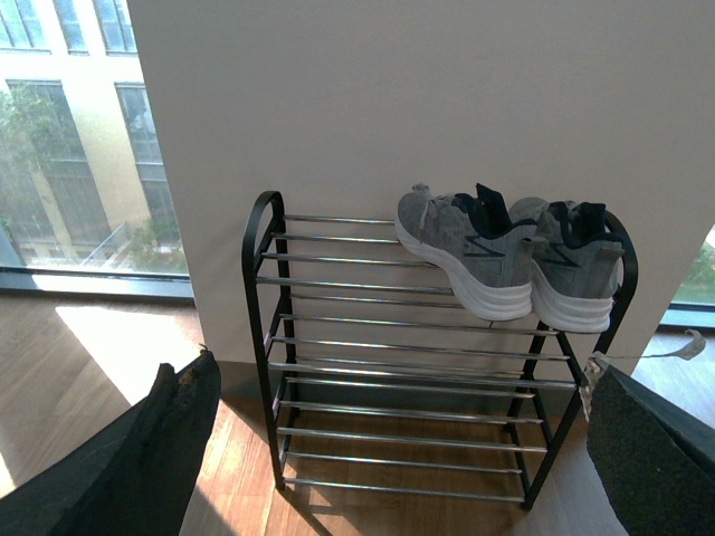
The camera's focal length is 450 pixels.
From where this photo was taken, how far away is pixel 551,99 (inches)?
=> 23.2 inches.
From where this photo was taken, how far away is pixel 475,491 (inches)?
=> 32.1 inches.
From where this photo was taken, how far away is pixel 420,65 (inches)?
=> 22.8 inches.
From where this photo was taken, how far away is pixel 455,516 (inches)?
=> 31.0 inches.
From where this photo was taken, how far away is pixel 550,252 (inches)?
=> 18.0 inches.
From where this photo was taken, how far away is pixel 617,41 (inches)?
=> 21.5 inches.
